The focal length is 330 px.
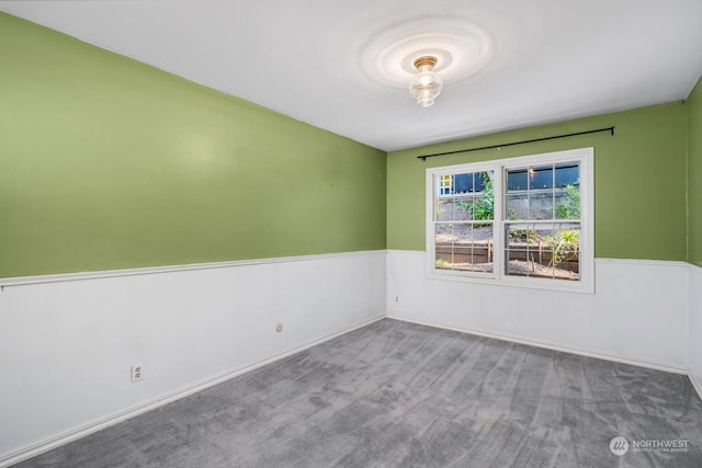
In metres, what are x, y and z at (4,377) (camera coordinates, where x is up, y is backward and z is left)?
(-0.84, -1.92, 2.02)

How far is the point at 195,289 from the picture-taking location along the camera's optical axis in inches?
111

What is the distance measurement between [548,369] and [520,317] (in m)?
0.89

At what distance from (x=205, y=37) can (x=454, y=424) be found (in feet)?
10.3

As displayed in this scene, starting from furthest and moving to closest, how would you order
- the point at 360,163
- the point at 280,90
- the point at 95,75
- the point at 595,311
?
the point at 360,163
the point at 595,311
the point at 280,90
the point at 95,75

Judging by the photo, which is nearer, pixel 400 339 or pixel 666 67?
pixel 666 67

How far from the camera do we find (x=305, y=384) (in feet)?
9.55

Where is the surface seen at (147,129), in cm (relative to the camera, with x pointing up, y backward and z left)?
(80, -251, 156)

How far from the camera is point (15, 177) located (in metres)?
1.96

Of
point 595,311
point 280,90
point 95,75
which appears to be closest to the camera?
point 95,75

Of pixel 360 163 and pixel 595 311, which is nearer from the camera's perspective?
pixel 595 311

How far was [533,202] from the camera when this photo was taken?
13.3 feet

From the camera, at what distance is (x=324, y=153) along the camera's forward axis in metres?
4.15

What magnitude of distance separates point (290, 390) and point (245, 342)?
0.71 metres

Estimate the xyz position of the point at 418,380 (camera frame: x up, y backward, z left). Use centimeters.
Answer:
(-134, -298, -61)

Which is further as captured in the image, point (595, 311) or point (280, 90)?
point (595, 311)

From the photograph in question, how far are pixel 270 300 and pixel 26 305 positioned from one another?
6.10 ft

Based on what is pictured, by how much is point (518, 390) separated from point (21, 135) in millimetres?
4003

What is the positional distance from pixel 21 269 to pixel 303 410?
2.04 m

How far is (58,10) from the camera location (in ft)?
6.28

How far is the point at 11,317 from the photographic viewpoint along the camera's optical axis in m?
1.94

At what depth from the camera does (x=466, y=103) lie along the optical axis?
10.6ft

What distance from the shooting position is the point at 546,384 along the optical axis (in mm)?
2920
